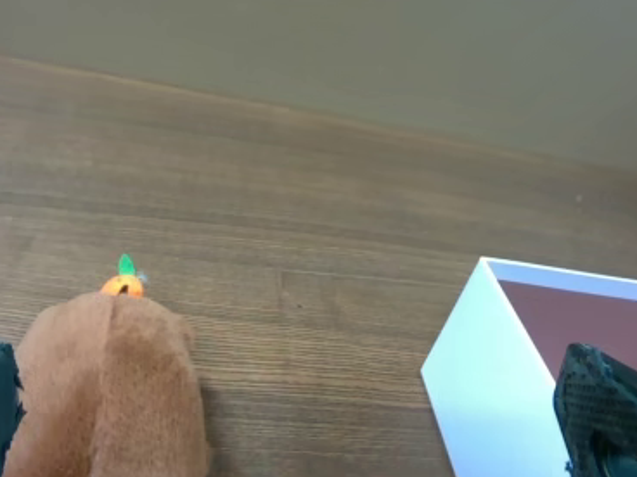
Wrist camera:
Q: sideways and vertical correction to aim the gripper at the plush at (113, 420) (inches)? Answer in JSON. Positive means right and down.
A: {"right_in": -2.3, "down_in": 3.2}
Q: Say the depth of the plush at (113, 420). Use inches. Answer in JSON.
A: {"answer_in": 7.2}
